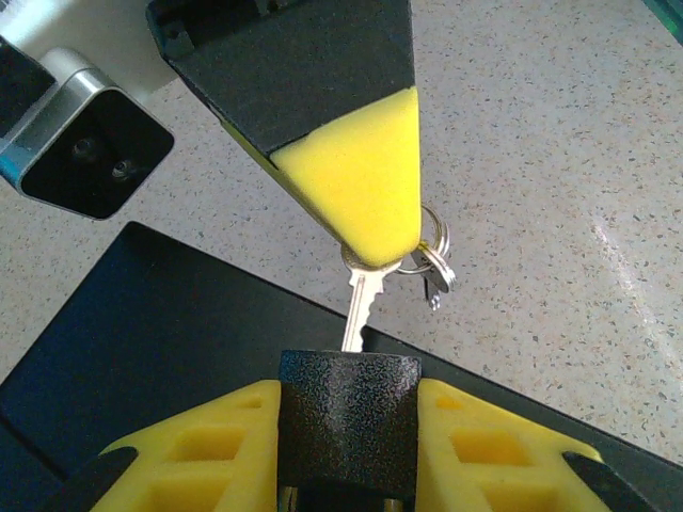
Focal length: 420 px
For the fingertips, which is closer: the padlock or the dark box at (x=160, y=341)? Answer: The padlock.
